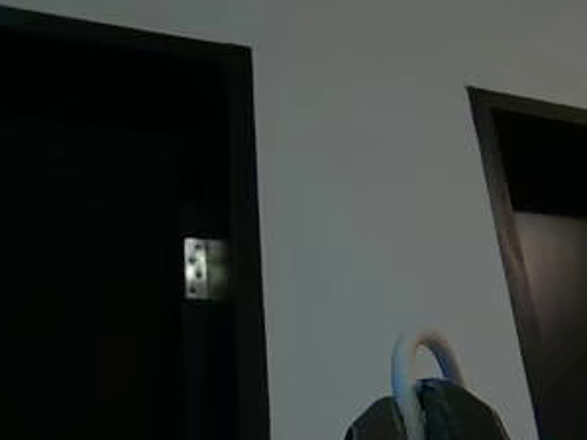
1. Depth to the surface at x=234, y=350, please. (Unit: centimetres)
Its depth is about 88.8 centimetres.
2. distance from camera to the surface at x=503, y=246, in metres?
Estimated at 1.052 metres.
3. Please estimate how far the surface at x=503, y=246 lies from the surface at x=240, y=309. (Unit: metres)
Around 0.377 metres.
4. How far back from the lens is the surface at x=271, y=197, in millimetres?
980 millimetres from the camera.
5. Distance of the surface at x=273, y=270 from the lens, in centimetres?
92.5 centimetres.
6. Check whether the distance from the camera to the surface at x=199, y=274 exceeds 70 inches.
no
